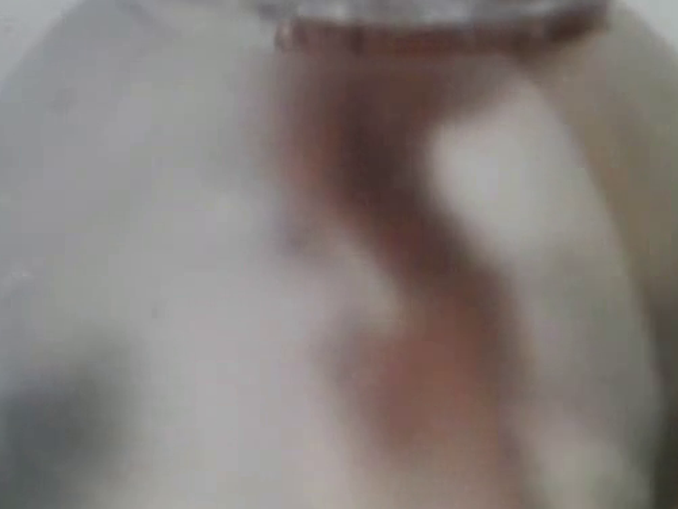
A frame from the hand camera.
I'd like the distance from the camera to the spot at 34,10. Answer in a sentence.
The camera sees the spot at 34,10 at a depth of 0.408 meters.
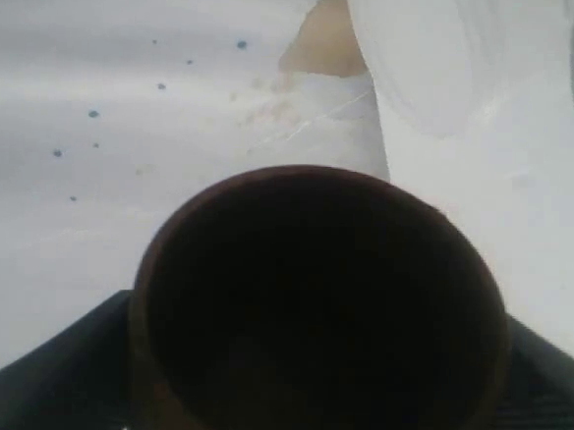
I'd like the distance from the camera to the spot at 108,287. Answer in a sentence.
The camera sees the spot at 108,287 at a depth of 0.686 meters.
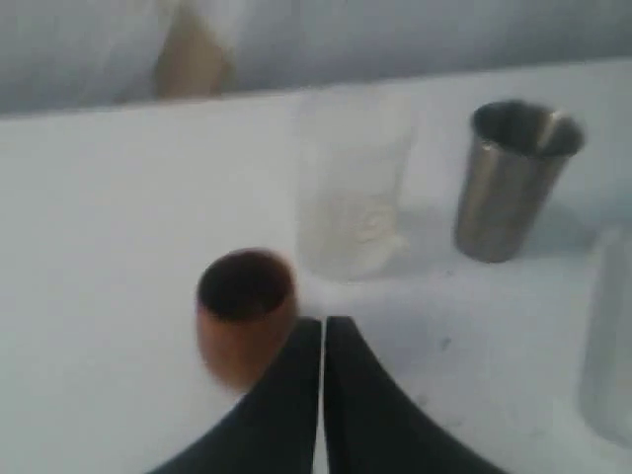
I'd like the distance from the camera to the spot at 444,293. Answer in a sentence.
The camera sees the spot at 444,293 at a depth of 0.431 meters.
